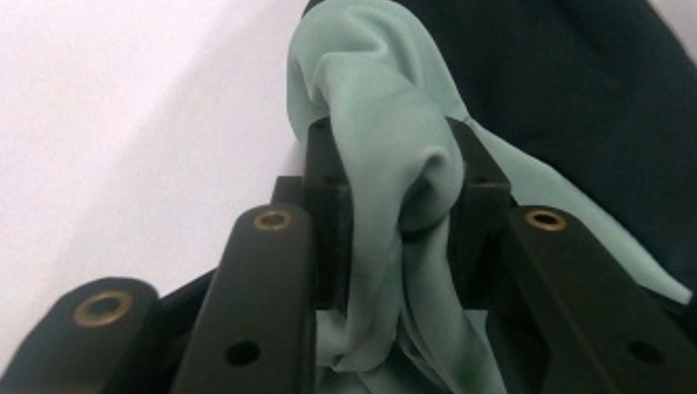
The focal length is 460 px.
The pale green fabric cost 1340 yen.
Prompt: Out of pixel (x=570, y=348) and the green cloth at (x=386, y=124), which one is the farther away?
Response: My answer is the green cloth at (x=386, y=124).

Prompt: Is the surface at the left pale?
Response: Yes, the surface at the left is pale.

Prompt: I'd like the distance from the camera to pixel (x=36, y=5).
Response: I'd say 5.7 inches.

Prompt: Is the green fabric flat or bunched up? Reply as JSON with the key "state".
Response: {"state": "bunched up"}

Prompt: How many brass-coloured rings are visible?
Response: Three brass-coloured rings

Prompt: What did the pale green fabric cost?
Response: The pale green fabric cost 1340 yen.

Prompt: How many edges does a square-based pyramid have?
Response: Eight edges

